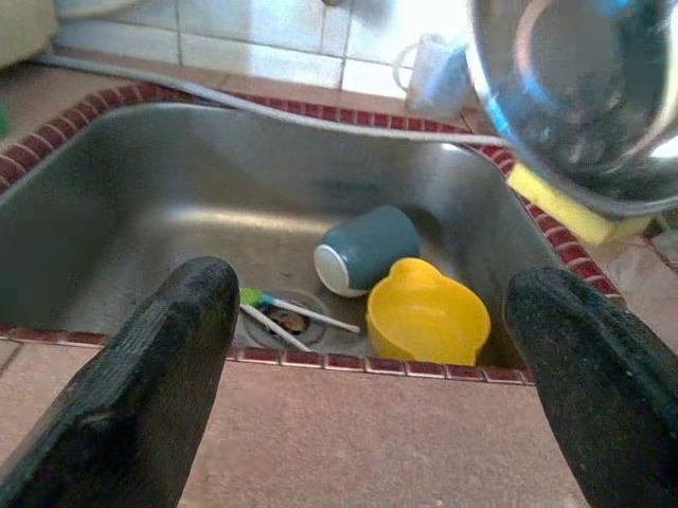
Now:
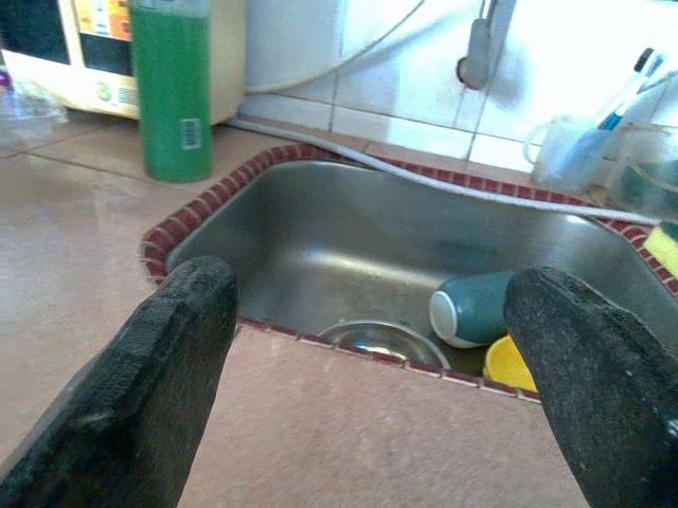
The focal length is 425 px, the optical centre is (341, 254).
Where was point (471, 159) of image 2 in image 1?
[344, 87]
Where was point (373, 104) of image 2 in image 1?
[225, 28]
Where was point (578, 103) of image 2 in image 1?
[447, 19]
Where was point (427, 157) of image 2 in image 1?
[295, 89]
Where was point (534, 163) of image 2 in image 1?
[406, 89]
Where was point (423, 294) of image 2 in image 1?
[307, 241]
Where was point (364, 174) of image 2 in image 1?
[223, 114]
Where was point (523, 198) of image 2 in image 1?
[397, 129]
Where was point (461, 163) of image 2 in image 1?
[333, 93]
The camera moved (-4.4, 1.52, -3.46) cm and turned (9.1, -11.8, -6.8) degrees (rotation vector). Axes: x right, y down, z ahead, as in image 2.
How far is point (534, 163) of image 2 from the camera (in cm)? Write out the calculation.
In image 1: (406, 89)
Lens distortion: small
With the camera's turn undone = (406, 89) rotated by (-9.1, 11.8, 6.8) degrees = (510, 170)
Shift in x = 510 - 534 = -24 px
Pixels from centre = 510 - 341 = 169 px
Depth = (focal length · move right - pixels from centre · move ahead) / shift = (425 · (-4.4) - 169 · (-3.46)) / (-24) = (-1870 - (-584.74)) / (-24) = -1285.26 / (-24) = 53.6 cm
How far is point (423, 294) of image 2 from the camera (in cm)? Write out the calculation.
In image 1: (307, 241)
Lens distortion: small
With the camera's turn undone = (307, 241) rotated by (-9.1, 11.8, 6.8) degrees = (393, 310)
Shift in x = 393 - 423 = -30 px
Pixels from centre = 393 - 341 = 52 px
Depth = (focal length · move right - pixels from centre · move ahead) / shift = (425 · (-4.4) - 52 · (-3.46)) / (-30) = (-1870 - (-179.92)) / (-30) = -1690.08 / (-30) = 56.3 cm
